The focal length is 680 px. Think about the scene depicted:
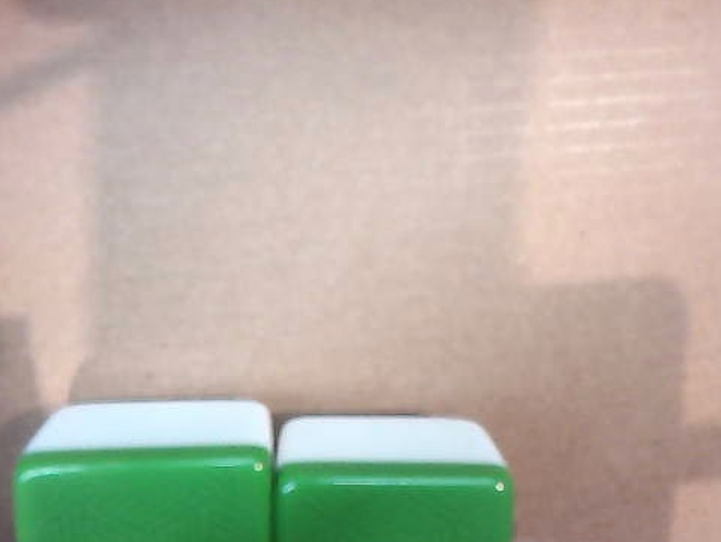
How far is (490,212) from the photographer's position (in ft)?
0.377

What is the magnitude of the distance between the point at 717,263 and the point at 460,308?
47mm

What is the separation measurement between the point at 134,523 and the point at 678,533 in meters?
0.099

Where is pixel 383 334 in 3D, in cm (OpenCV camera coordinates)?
(0.4, 1.1, 11.4)

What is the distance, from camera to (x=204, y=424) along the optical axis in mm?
95

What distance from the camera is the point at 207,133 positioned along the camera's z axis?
105mm

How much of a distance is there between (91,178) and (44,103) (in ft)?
0.040

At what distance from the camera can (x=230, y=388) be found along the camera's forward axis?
0.110 meters

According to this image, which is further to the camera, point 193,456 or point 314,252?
point 314,252

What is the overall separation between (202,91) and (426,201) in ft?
0.127

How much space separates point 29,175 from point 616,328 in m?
0.099

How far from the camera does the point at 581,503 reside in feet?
0.405

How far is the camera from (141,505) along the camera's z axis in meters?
0.085

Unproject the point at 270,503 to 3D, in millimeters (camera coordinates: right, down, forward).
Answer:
(-12, 31, 88)

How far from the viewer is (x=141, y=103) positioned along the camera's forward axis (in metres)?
0.103

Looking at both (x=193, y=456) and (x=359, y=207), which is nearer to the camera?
(x=193, y=456)

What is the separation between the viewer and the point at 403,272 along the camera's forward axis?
113 mm

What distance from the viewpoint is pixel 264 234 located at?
108 mm

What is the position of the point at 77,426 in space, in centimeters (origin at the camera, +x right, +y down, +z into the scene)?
(-3.9, 2.1, 9.3)

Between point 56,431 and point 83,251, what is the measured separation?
28 millimetres
